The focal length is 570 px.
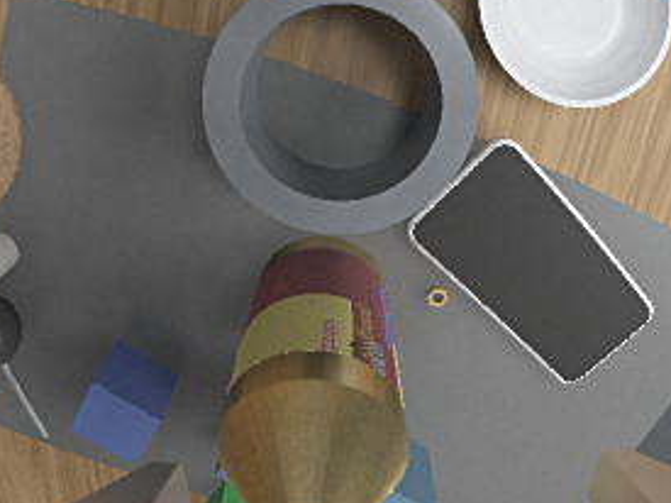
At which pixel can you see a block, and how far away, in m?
(125,401), 0.275 m

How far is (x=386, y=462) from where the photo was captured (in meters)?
0.173

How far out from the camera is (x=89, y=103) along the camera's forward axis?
0.255m

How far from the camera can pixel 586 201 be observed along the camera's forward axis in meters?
0.271

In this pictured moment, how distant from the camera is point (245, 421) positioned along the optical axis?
17.4 cm

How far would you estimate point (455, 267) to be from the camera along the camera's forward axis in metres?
0.279

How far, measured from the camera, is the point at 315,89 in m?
0.253

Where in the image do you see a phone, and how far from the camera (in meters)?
[530, 260], 0.276 meters

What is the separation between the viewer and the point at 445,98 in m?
0.207

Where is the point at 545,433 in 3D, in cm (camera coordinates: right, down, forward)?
(13.3, 11.4, 33.3)

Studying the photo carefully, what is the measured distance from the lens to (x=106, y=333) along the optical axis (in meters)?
0.307

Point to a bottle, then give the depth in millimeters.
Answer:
(313, 416), 168 millimeters

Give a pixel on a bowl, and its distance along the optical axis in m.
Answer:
(577, 3), 0.229 m
